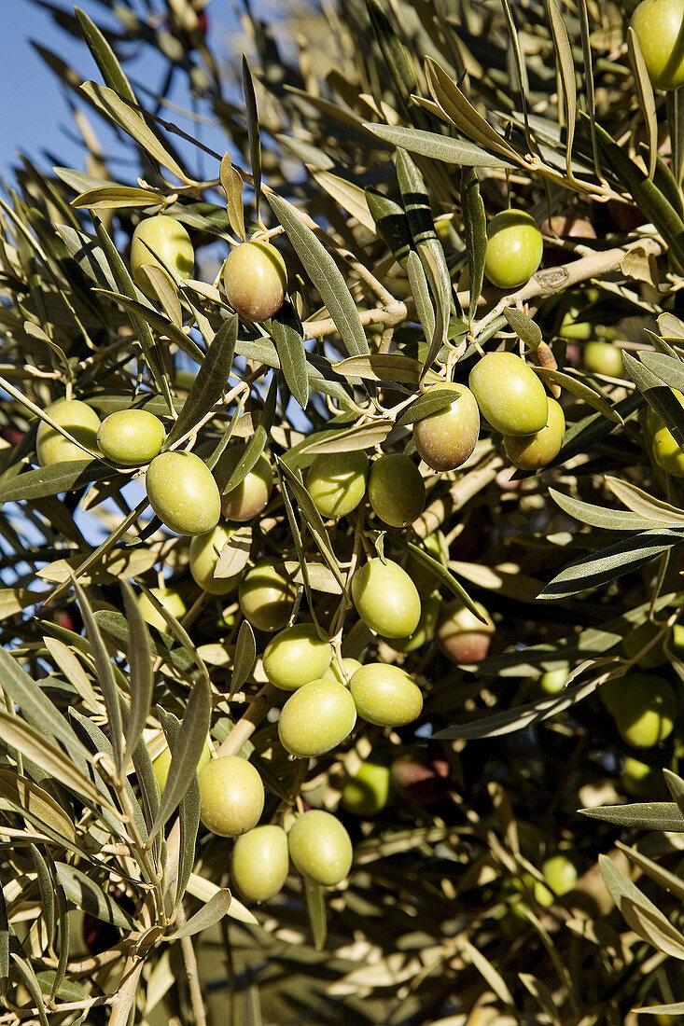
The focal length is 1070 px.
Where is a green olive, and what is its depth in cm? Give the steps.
Pixel: (183, 492)
Endpoints: (160, 453), (205, 533)
Size in pixels = √((205 − 160)² + (533 − 453)²) = 92 px
Real size ≈ 2.5 cm
Depth = focal length × real size ÷ size in pixels = 1070 × 2.5 ÷ 92 = 29.1 cm
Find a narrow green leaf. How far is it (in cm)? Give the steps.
Pixel: (103, 674)
Endpoints: (74, 580), (119, 770)
Size in pixels = √((119 − 74)² + (770 − 580)²) = 195 px
Real size ≈ 5.0 cm
Depth = focal length × real size ÷ size in pixels = 1070 × 5.0 ÷ 195 = 27.4 cm
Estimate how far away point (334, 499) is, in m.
0.33
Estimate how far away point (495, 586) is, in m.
0.41
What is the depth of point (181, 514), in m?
0.30
